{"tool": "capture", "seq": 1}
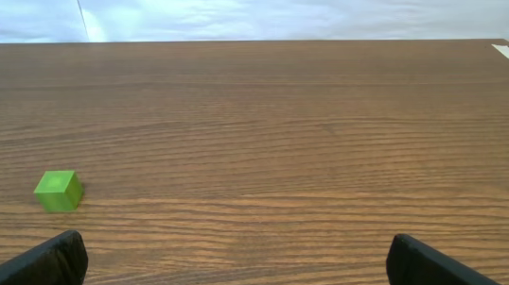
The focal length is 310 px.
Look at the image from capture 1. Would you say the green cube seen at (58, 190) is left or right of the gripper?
Left.
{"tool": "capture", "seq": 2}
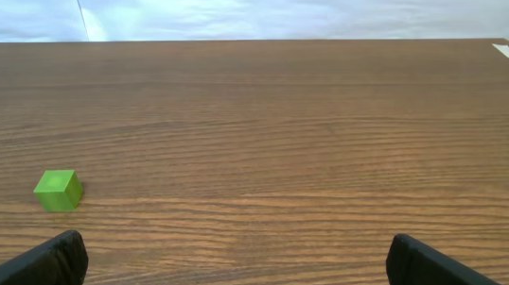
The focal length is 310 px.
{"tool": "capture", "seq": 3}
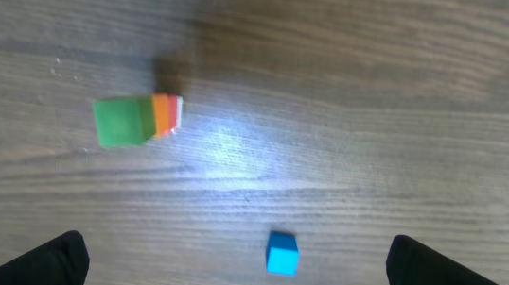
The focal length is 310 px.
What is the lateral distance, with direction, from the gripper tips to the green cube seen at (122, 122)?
2.5 inches left.
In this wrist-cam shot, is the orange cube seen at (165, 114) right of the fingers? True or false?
False.
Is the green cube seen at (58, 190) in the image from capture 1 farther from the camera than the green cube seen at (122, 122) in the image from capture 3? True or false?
True.
